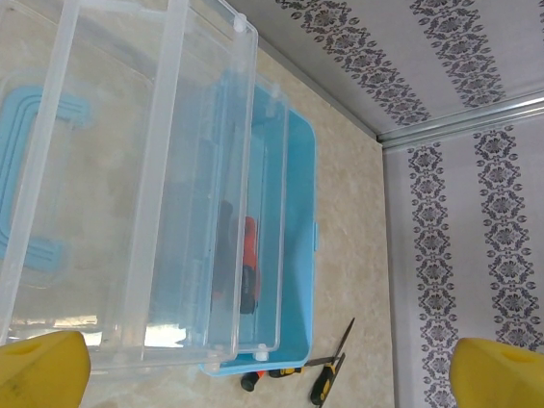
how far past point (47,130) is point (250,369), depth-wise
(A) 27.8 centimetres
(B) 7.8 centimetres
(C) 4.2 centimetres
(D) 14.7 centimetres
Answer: D
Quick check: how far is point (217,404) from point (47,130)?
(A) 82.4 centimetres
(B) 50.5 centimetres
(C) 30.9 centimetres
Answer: C
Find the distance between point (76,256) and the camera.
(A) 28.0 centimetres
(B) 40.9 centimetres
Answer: A
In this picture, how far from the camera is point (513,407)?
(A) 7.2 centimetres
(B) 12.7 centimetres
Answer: A
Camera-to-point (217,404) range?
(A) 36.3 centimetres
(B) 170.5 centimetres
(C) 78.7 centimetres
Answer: A
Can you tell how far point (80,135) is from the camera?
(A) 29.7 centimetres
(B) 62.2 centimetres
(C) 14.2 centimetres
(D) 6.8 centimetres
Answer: A
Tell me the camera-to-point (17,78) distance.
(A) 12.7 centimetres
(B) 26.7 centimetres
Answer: B
